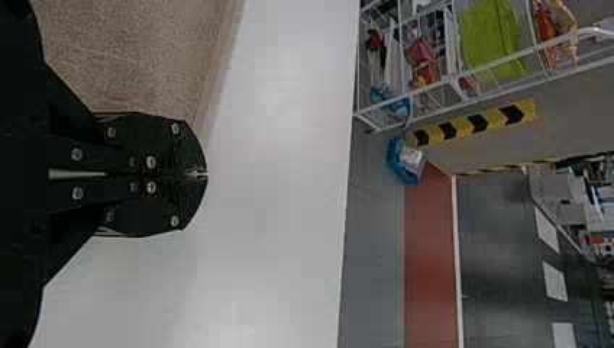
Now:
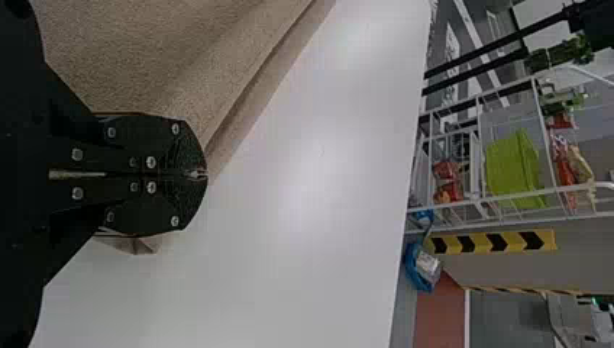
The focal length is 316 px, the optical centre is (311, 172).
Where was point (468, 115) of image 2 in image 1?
out of view
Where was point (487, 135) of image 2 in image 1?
[460, 3]
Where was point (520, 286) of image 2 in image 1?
[503, 163]
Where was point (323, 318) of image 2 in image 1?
[245, 189]
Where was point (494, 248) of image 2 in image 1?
[475, 130]
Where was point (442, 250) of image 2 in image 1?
[424, 141]
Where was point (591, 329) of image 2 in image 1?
[567, 194]
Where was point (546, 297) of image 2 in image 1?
[527, 172]
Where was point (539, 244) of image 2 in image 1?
[519, 116]
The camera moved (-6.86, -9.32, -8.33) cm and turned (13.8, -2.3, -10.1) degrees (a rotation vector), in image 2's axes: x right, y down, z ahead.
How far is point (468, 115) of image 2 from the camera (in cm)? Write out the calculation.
In image 1: out of view, so can't triangulate
Estimated depth: about 417.7 cm
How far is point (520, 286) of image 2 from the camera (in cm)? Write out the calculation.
In image 1: (503, 163)
Lens distortion: small
Without the rotation = (503, 163) rotated by (-13.8, 2.3, 10.1) degrees = (520, 278)
Disparity in y = 278 - 286 = -8 px, too small to triangulate
Estimated depth: about 234.8 cm
